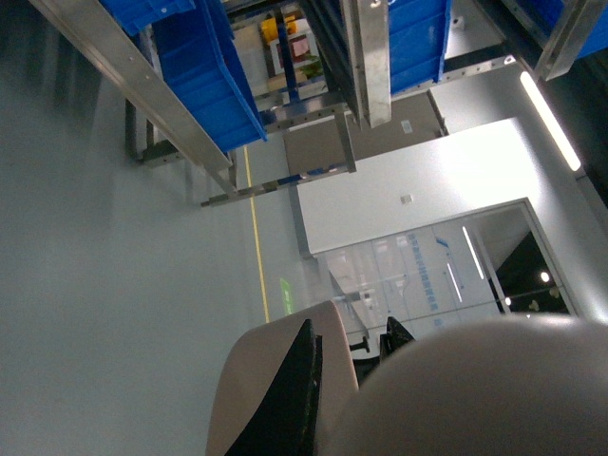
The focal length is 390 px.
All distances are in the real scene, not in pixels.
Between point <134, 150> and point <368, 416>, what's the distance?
146.2 centimeters

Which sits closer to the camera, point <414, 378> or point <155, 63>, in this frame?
Point <414, 378>

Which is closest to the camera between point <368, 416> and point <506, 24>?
Point <368, 416>

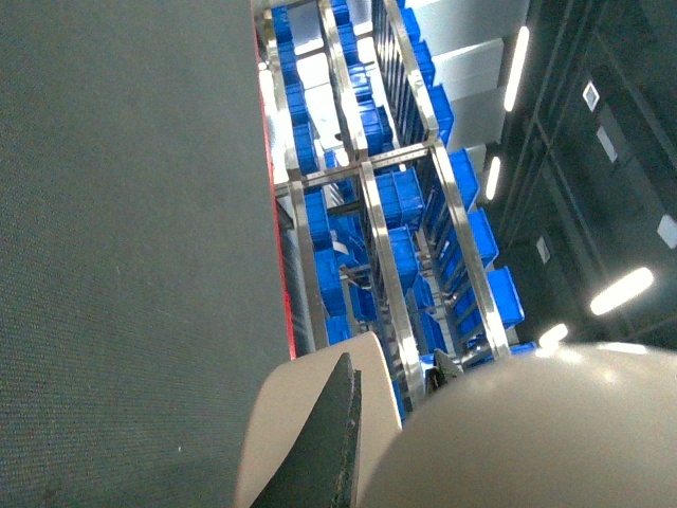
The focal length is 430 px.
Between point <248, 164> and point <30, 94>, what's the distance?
43.5 centimeters

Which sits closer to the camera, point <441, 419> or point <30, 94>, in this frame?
Point <441, 419>

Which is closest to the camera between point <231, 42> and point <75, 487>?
Point <75, 487>

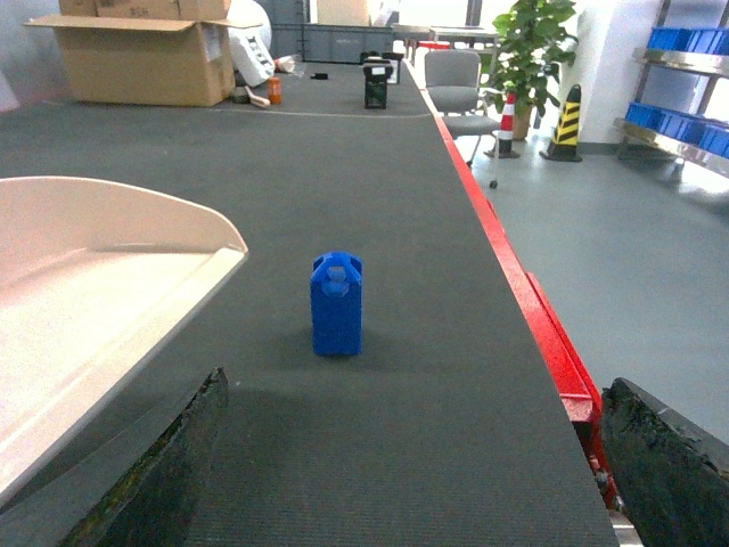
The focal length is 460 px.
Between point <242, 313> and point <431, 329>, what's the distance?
20.1 centimeters

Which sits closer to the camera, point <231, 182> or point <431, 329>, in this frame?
Point <431, 329>

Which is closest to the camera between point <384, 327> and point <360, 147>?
Point <384, 327>

